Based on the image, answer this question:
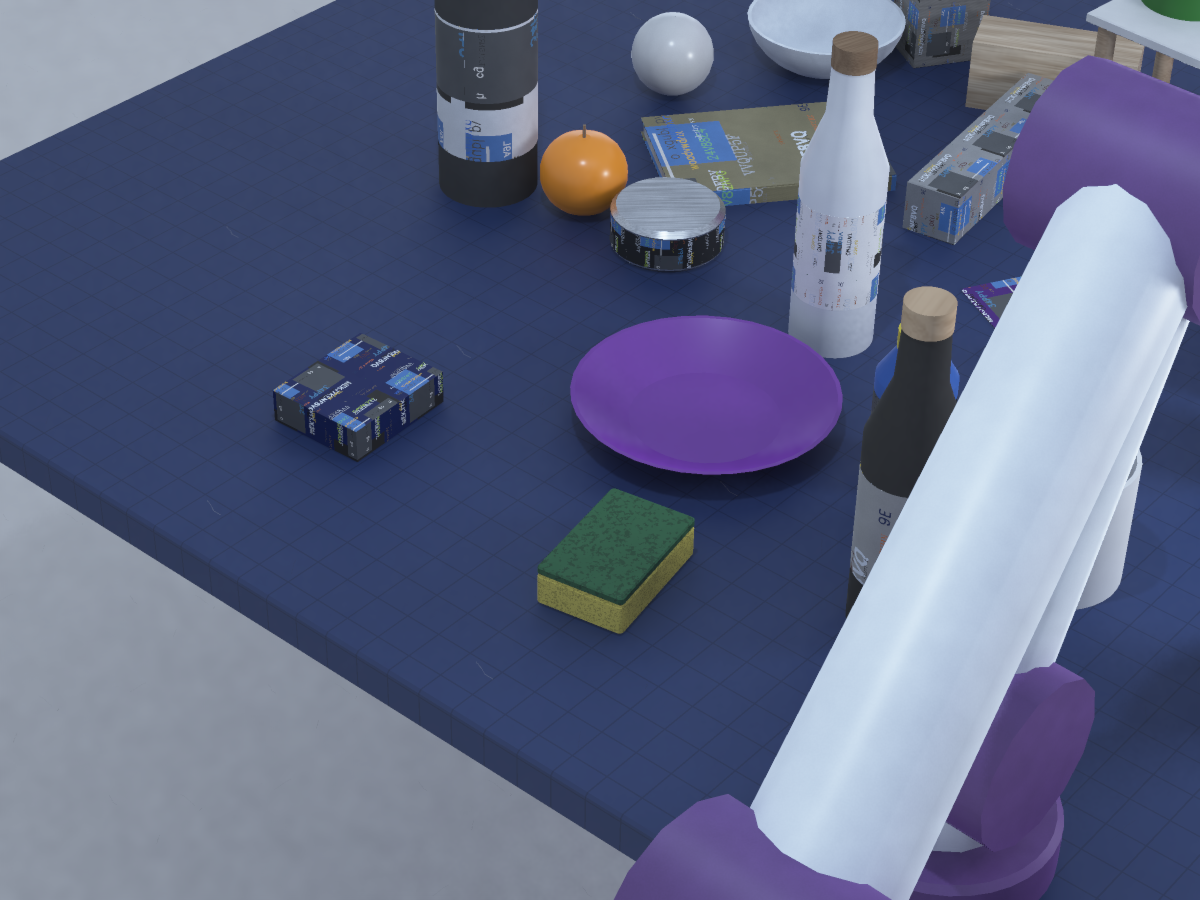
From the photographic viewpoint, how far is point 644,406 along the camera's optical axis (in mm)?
1702

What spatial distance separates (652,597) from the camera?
5.065 feet

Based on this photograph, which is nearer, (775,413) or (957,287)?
(775,413)

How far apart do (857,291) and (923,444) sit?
319 millimetres

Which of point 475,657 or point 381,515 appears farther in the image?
point 381,515

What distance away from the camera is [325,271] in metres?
1.837

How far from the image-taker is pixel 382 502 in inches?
63.81

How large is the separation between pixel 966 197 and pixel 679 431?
336 millimetres

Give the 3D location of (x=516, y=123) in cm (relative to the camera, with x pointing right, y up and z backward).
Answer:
(-6.2, 24.3, -187.6)

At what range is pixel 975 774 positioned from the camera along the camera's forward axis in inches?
49.71

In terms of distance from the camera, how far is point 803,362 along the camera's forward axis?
67.68 inches

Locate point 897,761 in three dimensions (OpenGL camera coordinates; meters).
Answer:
(0.124, -0.130, -1.048)

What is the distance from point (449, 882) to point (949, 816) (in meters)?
1.224

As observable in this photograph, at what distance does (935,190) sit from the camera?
1.863 meters

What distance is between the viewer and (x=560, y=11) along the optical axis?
217.1cm

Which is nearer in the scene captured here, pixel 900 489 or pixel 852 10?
pixel 900 489

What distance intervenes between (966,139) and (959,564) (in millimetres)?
889
